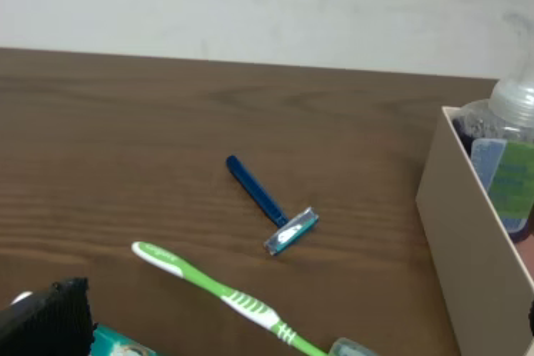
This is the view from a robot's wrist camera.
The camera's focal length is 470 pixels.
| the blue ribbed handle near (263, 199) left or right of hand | left |
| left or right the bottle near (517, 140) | right |
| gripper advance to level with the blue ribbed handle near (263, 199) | 24 centimetres |
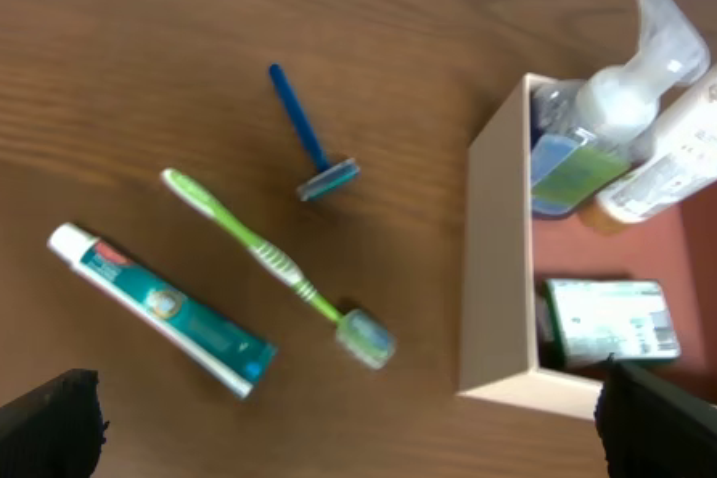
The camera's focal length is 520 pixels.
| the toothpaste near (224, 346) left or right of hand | left |
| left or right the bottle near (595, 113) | right |
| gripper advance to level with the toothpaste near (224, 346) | 16 centimetres |
